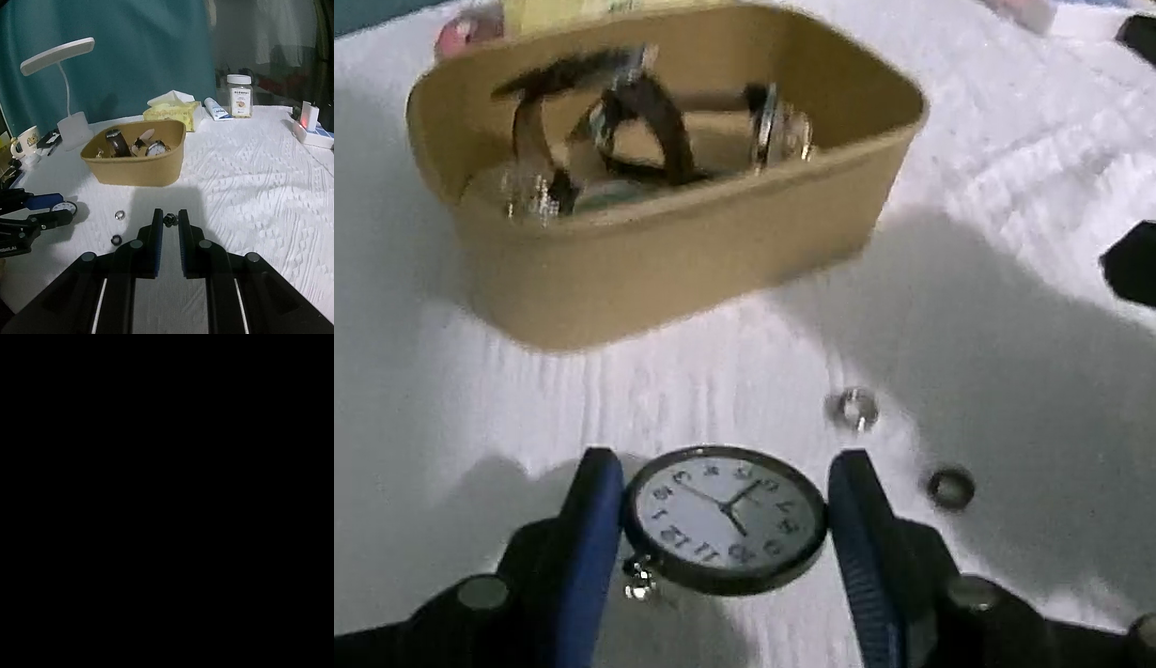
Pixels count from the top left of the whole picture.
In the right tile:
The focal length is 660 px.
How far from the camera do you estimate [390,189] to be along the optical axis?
23.9cm

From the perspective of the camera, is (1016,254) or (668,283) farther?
(1016,254)

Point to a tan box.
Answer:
(665,222)

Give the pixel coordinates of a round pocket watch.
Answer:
(726, 519)

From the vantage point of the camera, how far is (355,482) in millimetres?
156

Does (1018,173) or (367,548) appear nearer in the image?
(367,548)

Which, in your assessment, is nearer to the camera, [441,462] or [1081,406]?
[441,462]

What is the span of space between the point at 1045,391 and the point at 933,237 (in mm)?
78

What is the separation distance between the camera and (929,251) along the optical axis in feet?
0.798

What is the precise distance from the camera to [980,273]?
23.7 cm

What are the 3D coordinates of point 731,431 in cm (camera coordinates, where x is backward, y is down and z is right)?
(-18.4, 2.8, -0.4)

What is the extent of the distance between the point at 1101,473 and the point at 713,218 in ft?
0.470

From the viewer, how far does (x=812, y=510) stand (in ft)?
0.378

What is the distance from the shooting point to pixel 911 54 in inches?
14.15

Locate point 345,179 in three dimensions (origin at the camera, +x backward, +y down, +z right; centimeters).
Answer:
(-24.1, -6.5, -17.3)

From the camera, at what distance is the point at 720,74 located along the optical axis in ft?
0.891

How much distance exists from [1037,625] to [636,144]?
23.4cm

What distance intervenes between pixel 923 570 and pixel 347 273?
8.42 inches

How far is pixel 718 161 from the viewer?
0.258m
